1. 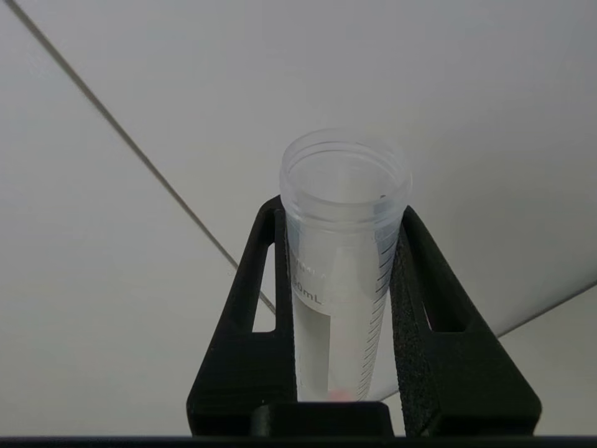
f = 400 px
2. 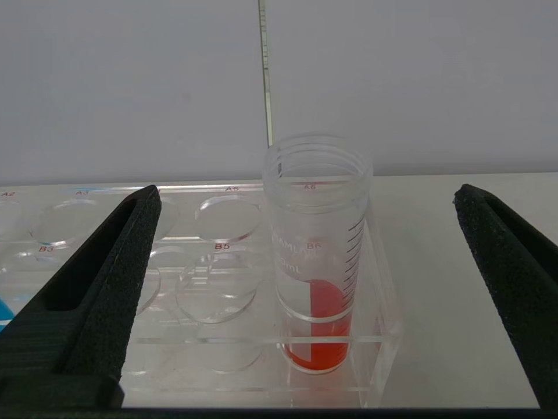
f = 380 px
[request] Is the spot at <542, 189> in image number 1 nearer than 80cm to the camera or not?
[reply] Yes.
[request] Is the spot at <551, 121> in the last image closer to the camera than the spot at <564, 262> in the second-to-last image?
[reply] Yes.
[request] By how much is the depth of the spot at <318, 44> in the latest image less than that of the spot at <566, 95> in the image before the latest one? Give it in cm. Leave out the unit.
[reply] 7.2
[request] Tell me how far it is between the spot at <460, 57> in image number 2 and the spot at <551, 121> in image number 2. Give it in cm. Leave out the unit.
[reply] 10.4
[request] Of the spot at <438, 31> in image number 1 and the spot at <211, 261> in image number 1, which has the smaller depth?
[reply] spot at <438, 31> in image number 1
